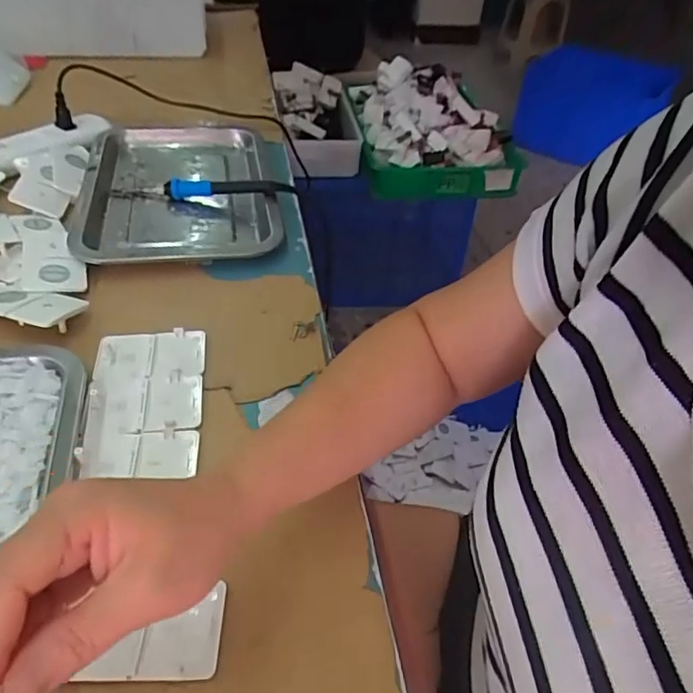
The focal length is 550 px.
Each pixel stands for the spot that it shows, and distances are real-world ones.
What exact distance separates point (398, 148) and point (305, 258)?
3.396ft

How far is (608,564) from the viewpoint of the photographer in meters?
0.23

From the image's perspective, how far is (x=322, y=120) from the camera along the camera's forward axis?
1.71m

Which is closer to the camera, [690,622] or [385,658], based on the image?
[690,622]

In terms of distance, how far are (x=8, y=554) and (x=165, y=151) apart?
2.137 ft

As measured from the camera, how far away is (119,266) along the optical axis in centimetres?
53.7

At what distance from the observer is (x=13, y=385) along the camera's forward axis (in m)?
0.42

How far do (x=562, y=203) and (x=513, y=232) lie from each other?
6.833ft

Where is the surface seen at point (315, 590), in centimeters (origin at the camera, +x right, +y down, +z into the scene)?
(-1.8, 14.6, 33.2)

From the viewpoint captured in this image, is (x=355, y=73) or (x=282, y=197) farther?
(x=355, y=73)

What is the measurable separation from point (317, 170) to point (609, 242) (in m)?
1.36

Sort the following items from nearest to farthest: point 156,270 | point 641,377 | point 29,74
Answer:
1. point 641,377
2. point 156,270
3. point 29,74

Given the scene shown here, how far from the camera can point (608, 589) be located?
0.22 metres

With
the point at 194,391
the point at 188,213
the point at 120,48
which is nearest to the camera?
the point at 194,391

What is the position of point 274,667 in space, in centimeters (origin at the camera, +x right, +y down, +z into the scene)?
(-4.0, 17.8, 30.6)

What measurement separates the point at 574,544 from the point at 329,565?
157 mm

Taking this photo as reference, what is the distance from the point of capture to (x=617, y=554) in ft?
0.73

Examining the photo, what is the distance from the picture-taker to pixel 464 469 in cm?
110.8

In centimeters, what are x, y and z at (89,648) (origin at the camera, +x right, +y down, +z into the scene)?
(-9.4, 11.0, 20.2)

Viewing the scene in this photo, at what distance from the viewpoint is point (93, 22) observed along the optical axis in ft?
3.17

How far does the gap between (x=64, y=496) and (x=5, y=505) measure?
16.7cm

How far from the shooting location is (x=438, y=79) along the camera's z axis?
1.62 meters

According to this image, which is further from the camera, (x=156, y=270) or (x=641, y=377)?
(x=156, y=270)
